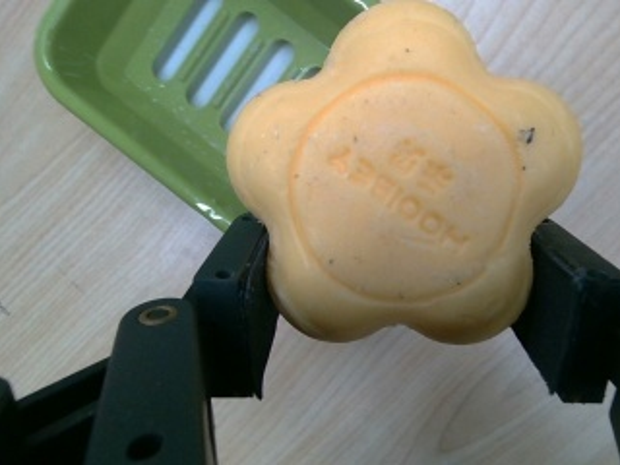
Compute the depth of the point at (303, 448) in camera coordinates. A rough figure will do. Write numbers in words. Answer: One hundred ninety-four millimetres.
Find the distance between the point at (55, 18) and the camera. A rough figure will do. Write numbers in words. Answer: One hundred forty-four millimetres.
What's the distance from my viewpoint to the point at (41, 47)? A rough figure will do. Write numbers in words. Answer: One hundred forty-six millimetres.
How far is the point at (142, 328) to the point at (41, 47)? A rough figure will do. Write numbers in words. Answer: One hundred twenty-six millimetres.
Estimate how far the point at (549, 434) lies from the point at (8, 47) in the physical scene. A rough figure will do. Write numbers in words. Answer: Two hundred eighty-eight millimetres.
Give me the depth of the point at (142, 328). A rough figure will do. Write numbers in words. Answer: Sixty-seven millimetres.
